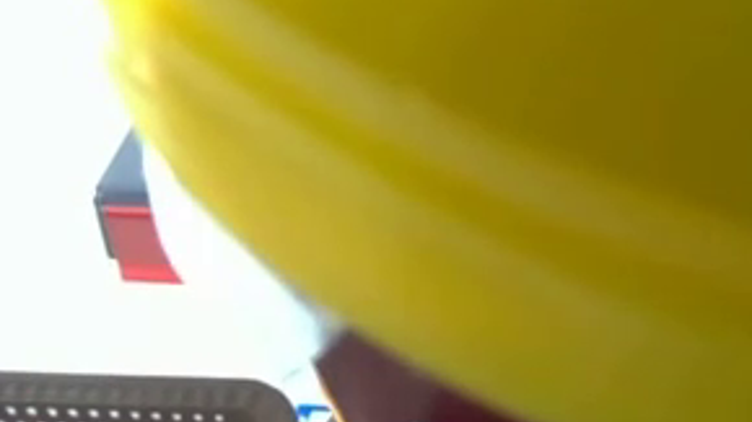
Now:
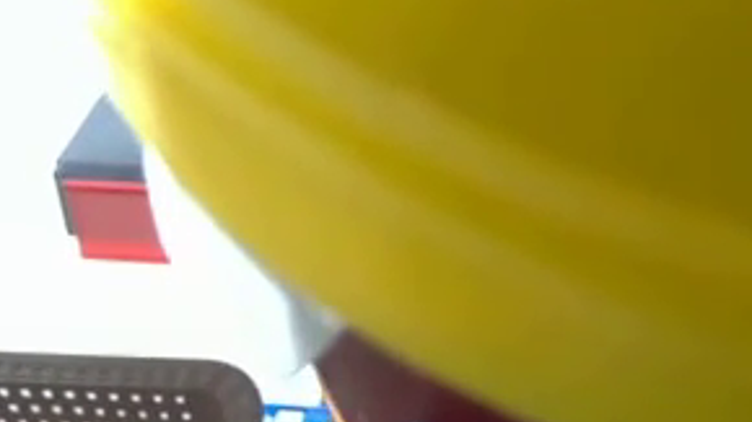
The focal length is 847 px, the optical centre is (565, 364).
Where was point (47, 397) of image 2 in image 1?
[93, 416]
